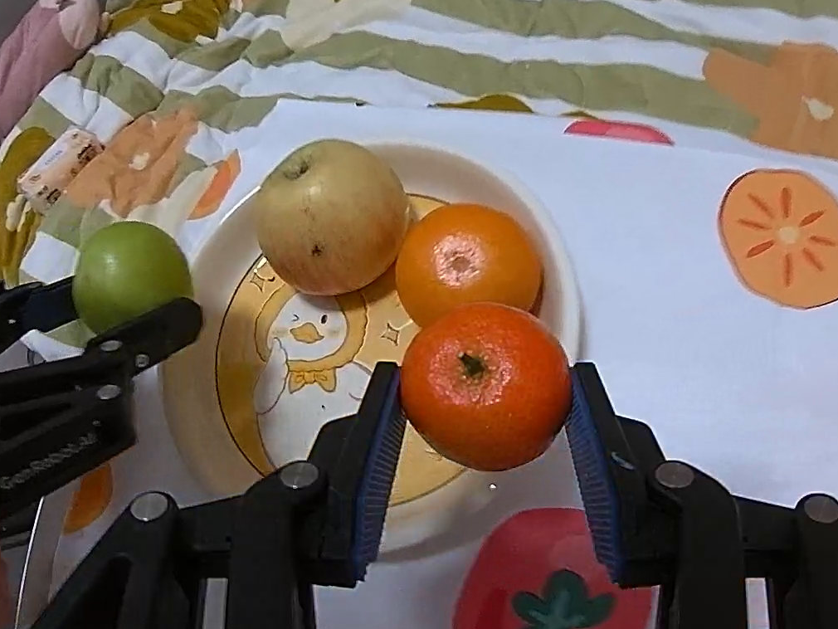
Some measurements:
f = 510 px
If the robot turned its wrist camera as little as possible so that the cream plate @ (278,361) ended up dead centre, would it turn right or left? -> Left.
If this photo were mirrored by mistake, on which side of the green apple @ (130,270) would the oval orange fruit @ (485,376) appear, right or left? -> Left.
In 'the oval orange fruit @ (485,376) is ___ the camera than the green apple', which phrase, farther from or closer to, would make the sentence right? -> Closer to.
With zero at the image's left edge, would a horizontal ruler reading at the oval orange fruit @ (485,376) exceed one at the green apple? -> Yes.
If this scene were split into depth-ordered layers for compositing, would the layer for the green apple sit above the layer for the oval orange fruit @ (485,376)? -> No.
